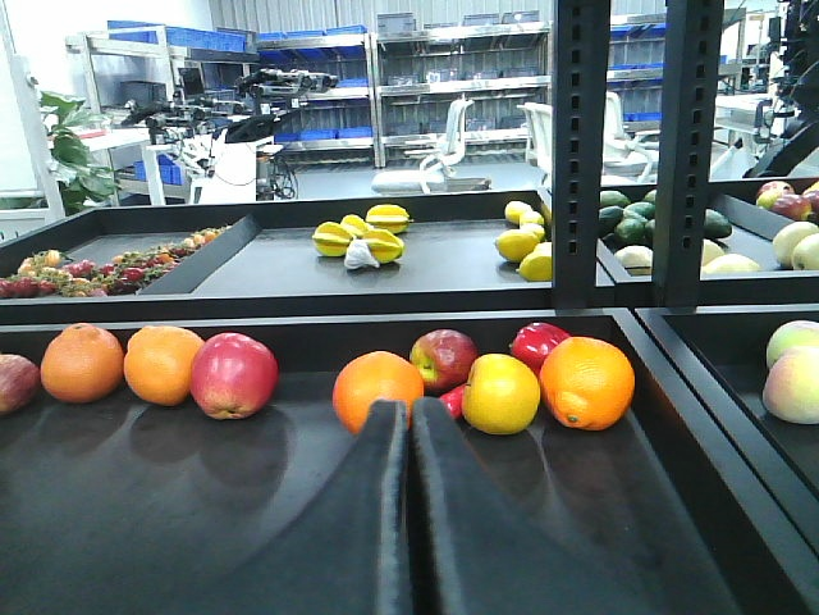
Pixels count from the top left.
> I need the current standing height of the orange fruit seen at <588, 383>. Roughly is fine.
approximately 0.08 m
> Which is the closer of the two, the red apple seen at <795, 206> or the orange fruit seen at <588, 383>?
the orange fruit
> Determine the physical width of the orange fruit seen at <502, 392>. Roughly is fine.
approximately 0.08 m
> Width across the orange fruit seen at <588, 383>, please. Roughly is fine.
approximately 0.09 m
